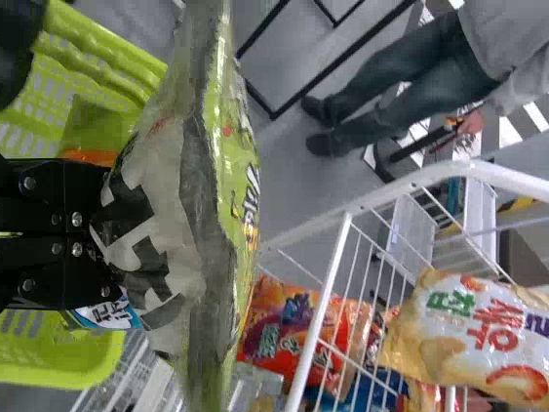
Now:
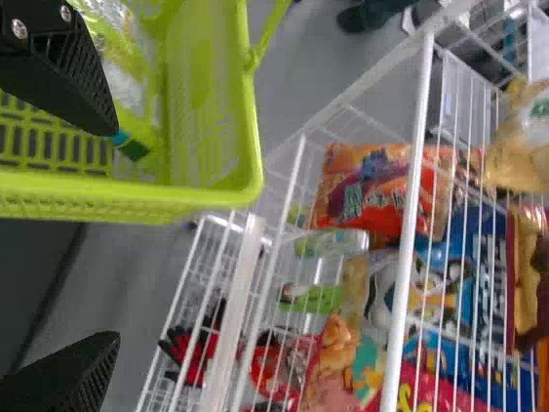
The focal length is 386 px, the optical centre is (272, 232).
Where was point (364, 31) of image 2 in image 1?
[329, 156]
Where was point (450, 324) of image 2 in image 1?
out of view
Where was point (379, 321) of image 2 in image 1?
out of view
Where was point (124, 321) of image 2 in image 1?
out of view
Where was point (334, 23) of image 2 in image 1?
[304, 144]
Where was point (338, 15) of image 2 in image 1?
[307, 138]
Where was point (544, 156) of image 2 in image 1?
[431, 350]
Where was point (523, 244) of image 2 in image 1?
out of view
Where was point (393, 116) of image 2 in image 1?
hidden
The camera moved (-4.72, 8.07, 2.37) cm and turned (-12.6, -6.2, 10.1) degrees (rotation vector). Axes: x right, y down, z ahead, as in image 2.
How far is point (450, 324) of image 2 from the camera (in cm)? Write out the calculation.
Same point in image 1: out of view, so can't triangulate
Estimated depth: about 48.3 cm
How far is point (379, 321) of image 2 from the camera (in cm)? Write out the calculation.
Same point in image 1: out of view, so can't triangulate
Estimated depth: about 53.5 cm
